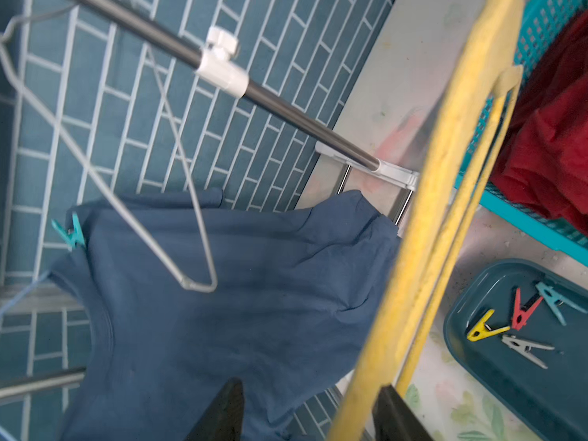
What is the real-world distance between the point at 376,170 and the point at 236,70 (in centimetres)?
32.9

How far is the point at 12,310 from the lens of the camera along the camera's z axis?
1.574 ft

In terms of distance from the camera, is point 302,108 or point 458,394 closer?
point 458,394

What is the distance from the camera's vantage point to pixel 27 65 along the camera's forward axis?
1.173 feet

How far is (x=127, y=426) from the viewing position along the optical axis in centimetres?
26.1

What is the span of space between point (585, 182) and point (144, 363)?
0.489 meters

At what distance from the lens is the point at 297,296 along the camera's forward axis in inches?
19.14

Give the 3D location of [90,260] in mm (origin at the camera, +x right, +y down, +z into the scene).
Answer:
(-254, 47, 344)

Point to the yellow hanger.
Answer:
[434, 184]

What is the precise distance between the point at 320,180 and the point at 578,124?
1.591ft

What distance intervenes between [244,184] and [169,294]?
302 millimetres

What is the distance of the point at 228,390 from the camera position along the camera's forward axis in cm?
8.5

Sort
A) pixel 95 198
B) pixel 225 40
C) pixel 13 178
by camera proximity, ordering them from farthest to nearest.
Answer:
pixel 95 198
pixel 13 178
pixel 225 40

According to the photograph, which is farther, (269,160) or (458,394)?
(269,160)

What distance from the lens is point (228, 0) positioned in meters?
0.435

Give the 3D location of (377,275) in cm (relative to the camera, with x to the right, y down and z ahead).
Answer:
(16.1, 10.0, 49.3)

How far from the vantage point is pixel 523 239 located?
1.223 feet

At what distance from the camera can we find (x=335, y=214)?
0.589m
